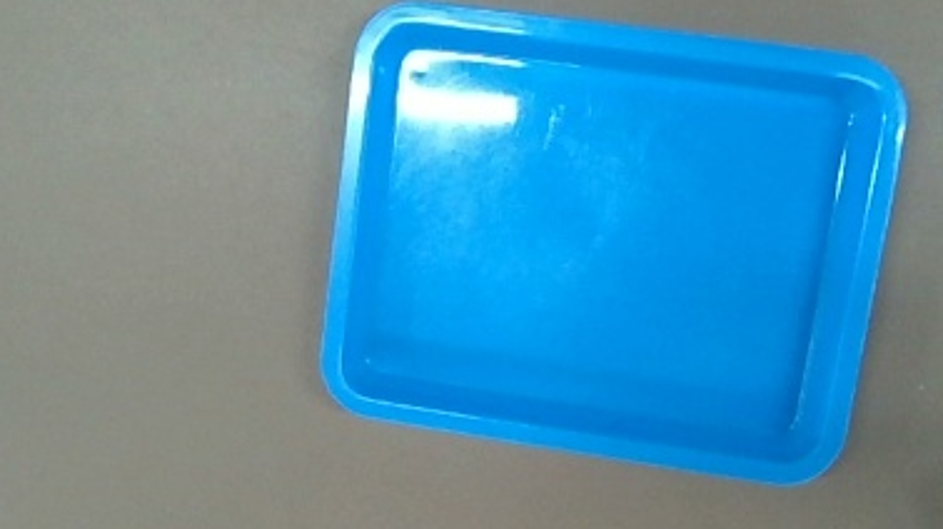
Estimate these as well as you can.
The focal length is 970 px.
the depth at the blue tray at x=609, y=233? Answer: That's 0.625 meters.
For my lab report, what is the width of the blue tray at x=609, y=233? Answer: Around 0.331 meters across.
